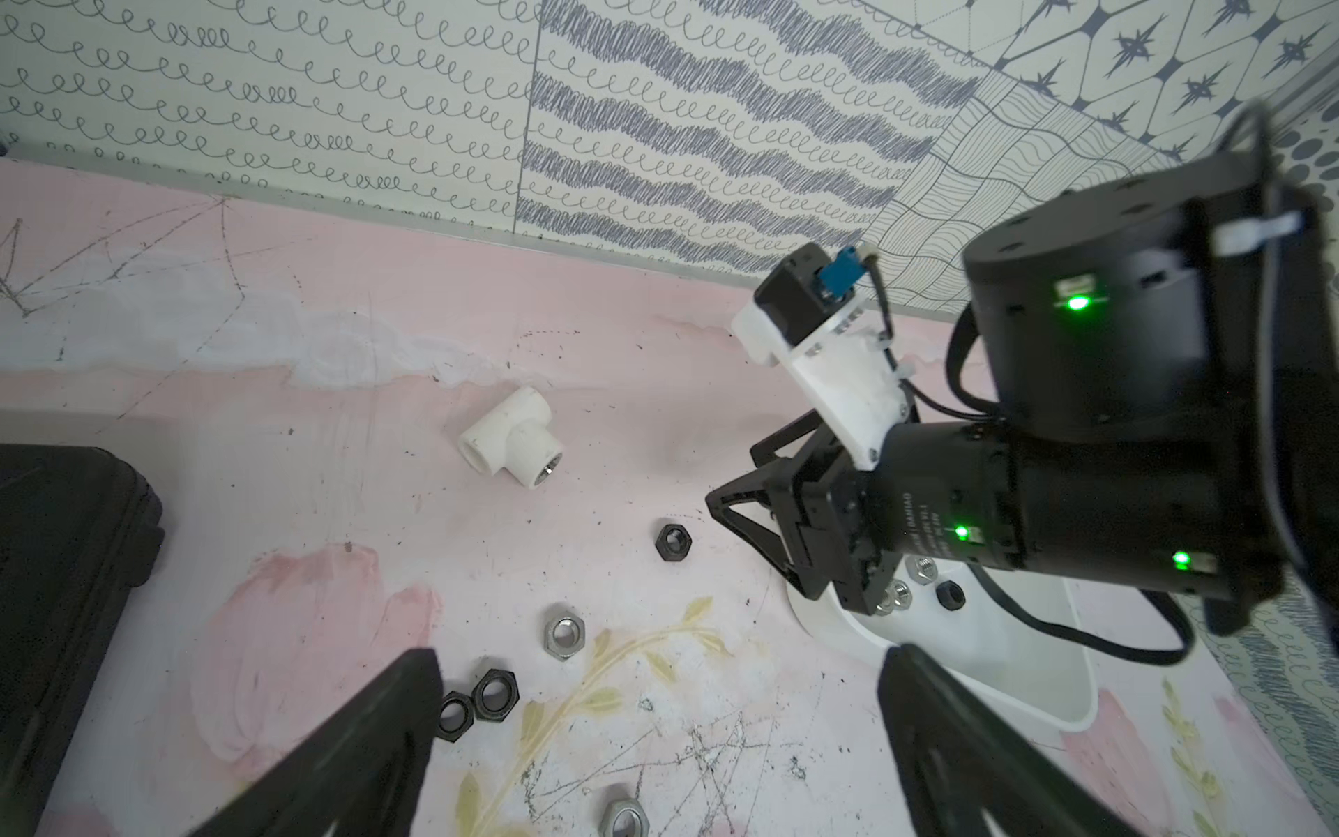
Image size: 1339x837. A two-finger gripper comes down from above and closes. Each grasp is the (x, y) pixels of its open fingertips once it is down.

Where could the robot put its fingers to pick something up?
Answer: [[445, 437], [573, 461]]

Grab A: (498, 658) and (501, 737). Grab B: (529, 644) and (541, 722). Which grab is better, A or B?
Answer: A

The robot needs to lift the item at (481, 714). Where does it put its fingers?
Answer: [[485, 660], [497, 741]]

